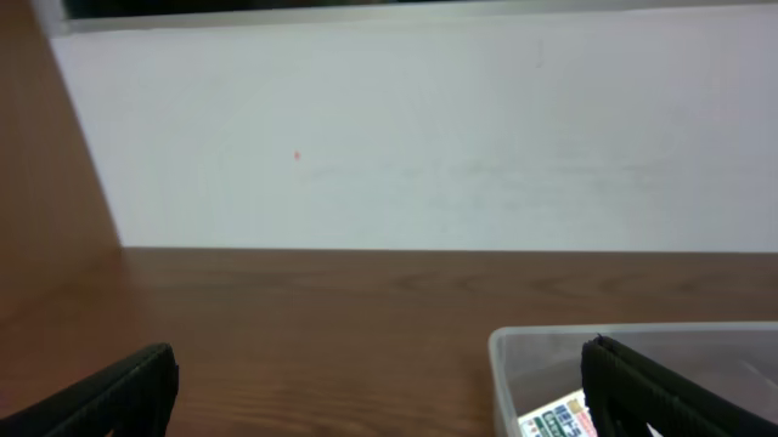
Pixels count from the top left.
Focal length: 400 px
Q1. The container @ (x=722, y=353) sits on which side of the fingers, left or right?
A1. right

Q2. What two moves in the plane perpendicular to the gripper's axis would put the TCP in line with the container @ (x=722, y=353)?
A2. right 287 mm, then down 182 mm

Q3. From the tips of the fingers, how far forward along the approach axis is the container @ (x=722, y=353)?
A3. 183 mm

